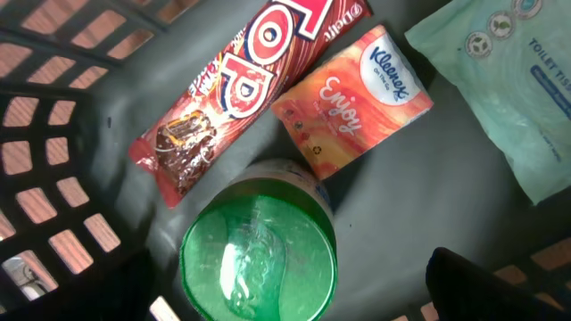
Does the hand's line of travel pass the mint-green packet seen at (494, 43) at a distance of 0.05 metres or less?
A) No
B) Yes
A)
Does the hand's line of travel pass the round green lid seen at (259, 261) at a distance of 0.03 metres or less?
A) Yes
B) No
A)
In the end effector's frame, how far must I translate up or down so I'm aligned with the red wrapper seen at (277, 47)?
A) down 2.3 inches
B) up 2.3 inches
B)
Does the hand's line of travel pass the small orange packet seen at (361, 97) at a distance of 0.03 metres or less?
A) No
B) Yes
A)
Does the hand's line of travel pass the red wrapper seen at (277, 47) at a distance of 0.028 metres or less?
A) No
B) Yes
A)
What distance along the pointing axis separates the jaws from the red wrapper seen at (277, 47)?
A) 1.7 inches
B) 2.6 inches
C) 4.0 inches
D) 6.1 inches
C)
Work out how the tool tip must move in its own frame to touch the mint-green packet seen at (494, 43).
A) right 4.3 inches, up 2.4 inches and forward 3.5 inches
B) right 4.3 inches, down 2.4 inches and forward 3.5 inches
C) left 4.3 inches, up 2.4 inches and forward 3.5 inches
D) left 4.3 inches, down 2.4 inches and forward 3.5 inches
A)
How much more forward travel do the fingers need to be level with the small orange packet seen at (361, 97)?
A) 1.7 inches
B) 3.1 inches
B)
